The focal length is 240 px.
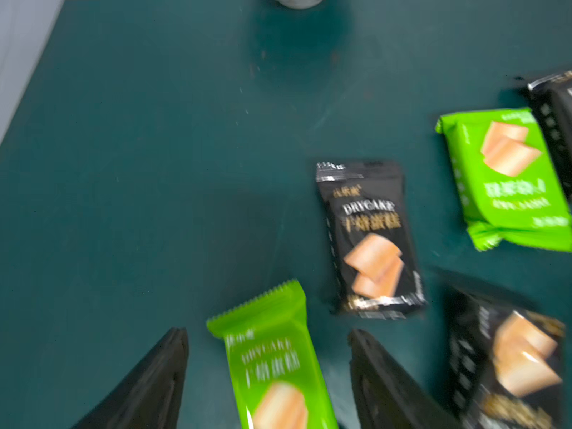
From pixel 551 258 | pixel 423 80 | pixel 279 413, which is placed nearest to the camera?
pixel 279 413

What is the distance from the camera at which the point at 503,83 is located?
16.9 centimetres

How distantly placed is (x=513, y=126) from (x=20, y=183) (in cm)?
33.3

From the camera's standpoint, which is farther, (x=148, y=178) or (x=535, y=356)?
(x=148, y=178)

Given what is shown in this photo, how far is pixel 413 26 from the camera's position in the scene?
0.596 feet

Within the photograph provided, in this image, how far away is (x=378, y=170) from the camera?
0.150 m

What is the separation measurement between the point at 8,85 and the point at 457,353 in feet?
1.220

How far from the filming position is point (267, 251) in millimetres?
149

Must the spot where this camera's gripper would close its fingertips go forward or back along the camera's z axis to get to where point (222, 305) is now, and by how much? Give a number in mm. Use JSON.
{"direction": "forward", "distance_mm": 47}

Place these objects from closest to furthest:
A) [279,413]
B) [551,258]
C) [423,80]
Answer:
[279,413] → [551,258] → [423,80]

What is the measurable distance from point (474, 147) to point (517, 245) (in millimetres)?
58

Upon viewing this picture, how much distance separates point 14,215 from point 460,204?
11.90 inches

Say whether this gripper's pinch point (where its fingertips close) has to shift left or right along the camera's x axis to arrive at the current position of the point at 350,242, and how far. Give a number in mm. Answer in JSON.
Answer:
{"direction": "right", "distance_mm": 41}

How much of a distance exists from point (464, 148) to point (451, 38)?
8.9 cm

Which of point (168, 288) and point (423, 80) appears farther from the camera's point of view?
point (423, 80)

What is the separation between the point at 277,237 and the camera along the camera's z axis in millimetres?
151

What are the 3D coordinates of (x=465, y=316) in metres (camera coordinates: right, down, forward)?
(0.088, 0.047, 0.127)

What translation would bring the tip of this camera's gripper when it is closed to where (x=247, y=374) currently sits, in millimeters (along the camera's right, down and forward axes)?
(-13, 28, 27)

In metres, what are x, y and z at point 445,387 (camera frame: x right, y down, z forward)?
(0.082, 0.084, 0.132)

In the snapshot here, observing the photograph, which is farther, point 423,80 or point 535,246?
point 423,80

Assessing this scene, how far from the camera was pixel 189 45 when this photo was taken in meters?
0.186

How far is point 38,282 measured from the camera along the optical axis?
5.86 inches

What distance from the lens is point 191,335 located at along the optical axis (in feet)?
0.458

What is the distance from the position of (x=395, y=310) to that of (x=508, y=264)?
0.242ft

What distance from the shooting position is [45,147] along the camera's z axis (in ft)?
0.563

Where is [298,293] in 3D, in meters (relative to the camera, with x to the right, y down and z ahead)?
(0.006, 0.041, 0.135)

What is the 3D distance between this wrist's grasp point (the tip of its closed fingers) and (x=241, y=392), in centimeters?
4.7
